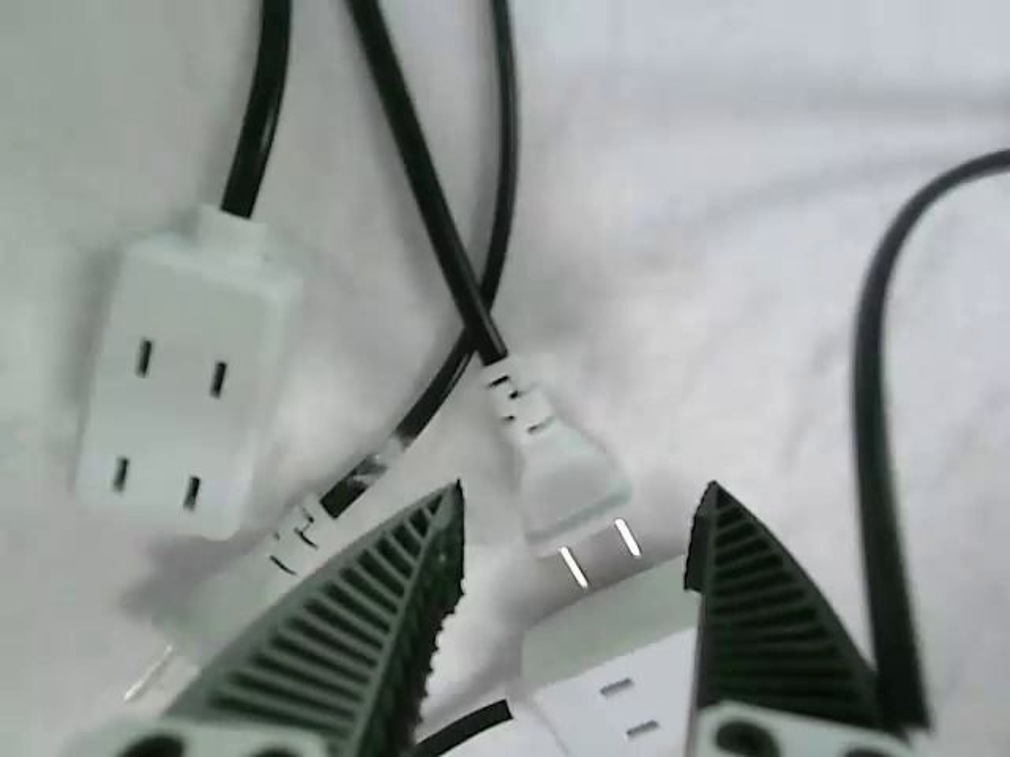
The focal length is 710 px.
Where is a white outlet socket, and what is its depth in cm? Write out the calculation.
Pixel: (182, 380)
Edge pixels: (157, 522), (222, 211)
Span in pixels = √((222 - 157)² + (522 - 211)²) = 318 px
Actual span ≈ 5.8 cm
Depth = focal length × actual span / span in pixels = 710 × 5.8 / 318 = 12.9 cm
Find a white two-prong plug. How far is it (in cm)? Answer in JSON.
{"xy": [556, 475], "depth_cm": 14.7}
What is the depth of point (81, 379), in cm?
14.1
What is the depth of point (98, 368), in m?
0.12
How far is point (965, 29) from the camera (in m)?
0.14
